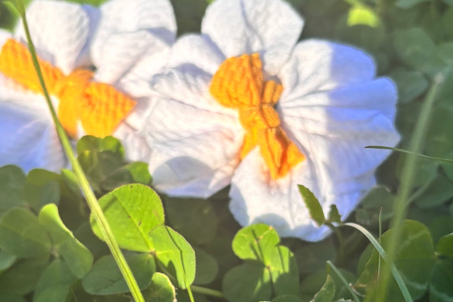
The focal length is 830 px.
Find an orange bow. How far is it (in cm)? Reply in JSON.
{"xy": [68, 92], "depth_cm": 26.1}
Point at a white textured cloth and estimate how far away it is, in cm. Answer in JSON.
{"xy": [302, 107], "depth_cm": 25.2}
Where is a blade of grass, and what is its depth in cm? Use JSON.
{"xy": [105, 225], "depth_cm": 19.9}
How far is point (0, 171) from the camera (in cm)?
26.1
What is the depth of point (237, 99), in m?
0.249
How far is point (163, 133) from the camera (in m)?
0.250
